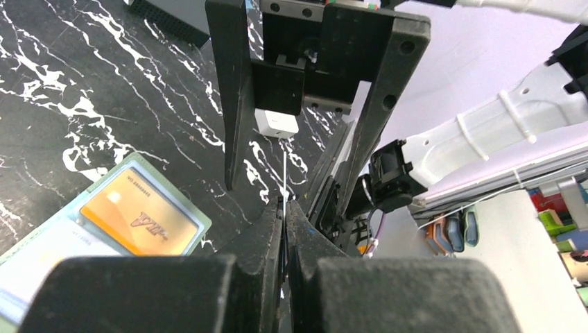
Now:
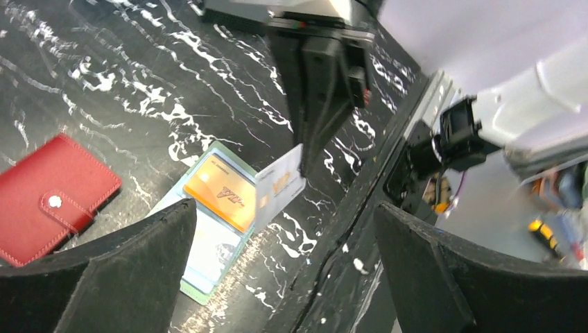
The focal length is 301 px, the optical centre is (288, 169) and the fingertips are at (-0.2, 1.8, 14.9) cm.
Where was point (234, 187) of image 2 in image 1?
[156, 214]
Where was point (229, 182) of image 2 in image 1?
[149, 206]
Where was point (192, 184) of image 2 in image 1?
[95, 206]
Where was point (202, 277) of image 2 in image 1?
out of view
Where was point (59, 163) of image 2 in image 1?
out of view
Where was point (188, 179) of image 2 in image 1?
[89, 198]
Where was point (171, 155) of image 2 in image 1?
[66, 163]
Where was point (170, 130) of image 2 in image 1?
[69, 129]
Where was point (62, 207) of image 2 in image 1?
out of view
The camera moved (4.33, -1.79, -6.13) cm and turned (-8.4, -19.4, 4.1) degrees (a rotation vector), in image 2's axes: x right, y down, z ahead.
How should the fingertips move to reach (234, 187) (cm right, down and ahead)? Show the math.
Same point in image 1: (156, 214)
Lens distortion: small
Corrected for the turn = (156, 214) rotated by (8.4, 19.4, -4.1) degrees = (268, 172)
Shift in x = 268 − 234 = 34 px
Pixels from centre = 268 − 288 = -20 px
Depth = (focal length × move right − pixels from centre × move ahead) ÷ shift = (301 × 4.33 − (-20) × (-6.13)) ÷ 34 = (1303.33 − 122.6) ÷ 34 = 1180.73 ÷ 34 = 34.7 cm
Right of the camera = (x − centre x) × depth ÷ focal length = (234 − 288) × 34.7 ÷ 301 = -6.2 cm
Down from the camera = (y − centre y) × depth ÷ focal length = (187 − 169) × 34.7 ÷ 301 = 2.1 cm
Offset = (right, down, depth) − fingertips = (-6.2, 2.1, 34.7) − (-0.2, 1.8, 14.9) = (-6.0, 0.3, 19.8) cm
Between the fingers? no
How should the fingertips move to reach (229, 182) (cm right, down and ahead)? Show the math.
Same point in image 1: (149, 206)
Lens distortion: small
Corrected for the turn = (149, 206) rotated by (8.4, 19.4, -4.1) degrees = (261, 165)
Shift in x = 261 − 229 = 32 px
Pixels from centre = 261 − 288 = -27 px
Depth = (focal length × move right − pixels from centre × move ahead) ÷ shift = (301 × 4.33 − (-27) × (-6.13)) ÷ 32 = (1303.33 − 165.51) ÷ 32 = 1137.82 ÷ 32 = 35.6 cm
Right of the camera = (x − centre x) × depth ÷ focal length = (229 − 288) × 35.6 ÷ 301 = -7.0 cm
Down from the camera = (y − centre y) × depth ÷ focal length = (182 − 169) × 35.6 ÷ 301 = 1.5 cm
Offset = (right, down, depth) − fingertips = (-7.0, 1.5, 35.6) − (-0.2, 1.8, 14.9) = (-6.8, -0.3, 20.7) cm
Between the fingers? no
